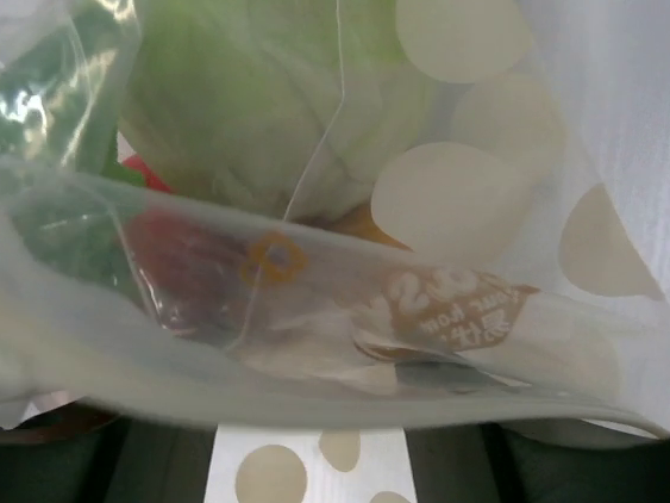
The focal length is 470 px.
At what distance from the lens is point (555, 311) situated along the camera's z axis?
0.15 m

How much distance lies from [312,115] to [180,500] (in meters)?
0.11

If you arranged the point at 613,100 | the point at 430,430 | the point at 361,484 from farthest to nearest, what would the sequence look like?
the point at 361,484 > the point at 613,100 > the point at 430,430

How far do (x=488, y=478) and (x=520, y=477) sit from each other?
0.01 m

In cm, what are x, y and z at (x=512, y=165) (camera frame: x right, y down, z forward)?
(5.7, -2.8, 15.2)

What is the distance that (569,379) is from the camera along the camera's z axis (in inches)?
6.15

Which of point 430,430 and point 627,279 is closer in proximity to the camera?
point 430,430

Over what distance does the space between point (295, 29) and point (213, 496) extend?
0.24m

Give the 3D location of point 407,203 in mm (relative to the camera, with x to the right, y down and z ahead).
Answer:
(23, -15, 152)

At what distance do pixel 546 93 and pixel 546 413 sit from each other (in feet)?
0.34

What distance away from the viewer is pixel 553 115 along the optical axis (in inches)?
5.73

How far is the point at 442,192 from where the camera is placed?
0.15 m

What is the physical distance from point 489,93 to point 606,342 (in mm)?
89

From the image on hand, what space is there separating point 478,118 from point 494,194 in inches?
0.98

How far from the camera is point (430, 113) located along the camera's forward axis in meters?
0.15

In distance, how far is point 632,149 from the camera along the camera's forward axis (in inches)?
5.42

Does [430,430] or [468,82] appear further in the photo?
[468,82]

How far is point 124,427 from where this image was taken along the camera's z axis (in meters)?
0.07

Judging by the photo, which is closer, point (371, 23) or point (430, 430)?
point (430, 430)

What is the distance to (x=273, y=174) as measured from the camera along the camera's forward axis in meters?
0.15

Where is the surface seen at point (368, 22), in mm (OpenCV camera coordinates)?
(10, -72, 148)

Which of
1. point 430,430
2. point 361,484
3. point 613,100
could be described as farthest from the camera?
point 361,484

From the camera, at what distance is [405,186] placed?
0.15 metres
